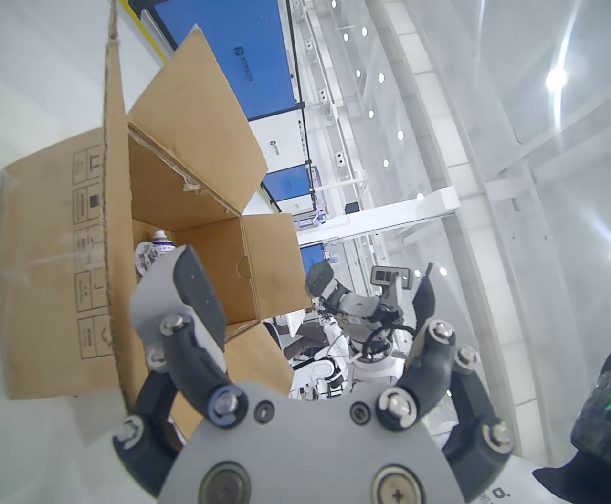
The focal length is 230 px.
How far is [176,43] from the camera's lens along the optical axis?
1863 millimetres

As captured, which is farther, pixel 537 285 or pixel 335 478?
pixel 537 285

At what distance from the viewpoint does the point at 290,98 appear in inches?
103.52

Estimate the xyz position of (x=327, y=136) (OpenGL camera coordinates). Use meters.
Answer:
(0.427, 3.098, -6.073)

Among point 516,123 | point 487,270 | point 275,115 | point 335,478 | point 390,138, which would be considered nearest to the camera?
point 335,478

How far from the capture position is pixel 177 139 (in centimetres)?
25.4

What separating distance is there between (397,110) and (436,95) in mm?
970

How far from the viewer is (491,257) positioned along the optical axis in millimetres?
4340

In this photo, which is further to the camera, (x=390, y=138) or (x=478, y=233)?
(x=390, y=138)

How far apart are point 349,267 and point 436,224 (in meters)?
2.71

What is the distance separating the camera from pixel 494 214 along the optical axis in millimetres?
4216

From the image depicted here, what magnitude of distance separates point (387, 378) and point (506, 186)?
5220 millimetres

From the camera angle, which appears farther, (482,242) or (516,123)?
(482,242)

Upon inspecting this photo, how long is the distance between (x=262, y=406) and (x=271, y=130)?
3.50 metres

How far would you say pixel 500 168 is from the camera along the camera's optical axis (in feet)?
13.04

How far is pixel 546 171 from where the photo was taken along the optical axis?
3362 mm

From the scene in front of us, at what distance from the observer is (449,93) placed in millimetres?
4453

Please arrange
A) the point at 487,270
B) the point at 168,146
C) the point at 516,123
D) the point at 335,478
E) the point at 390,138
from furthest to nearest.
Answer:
the point at 390,138
the point at 487,270
the point at 516,123
the point at 168,146
the point at 335,478

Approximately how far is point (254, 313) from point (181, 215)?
0.23m

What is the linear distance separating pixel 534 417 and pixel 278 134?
7.12 metres

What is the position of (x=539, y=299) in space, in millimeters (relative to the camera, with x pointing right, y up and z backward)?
(4156, -873, -3913)

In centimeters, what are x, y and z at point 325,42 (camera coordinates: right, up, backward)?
(38.4, 600.5, -623.3)

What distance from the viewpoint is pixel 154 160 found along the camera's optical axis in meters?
0.25
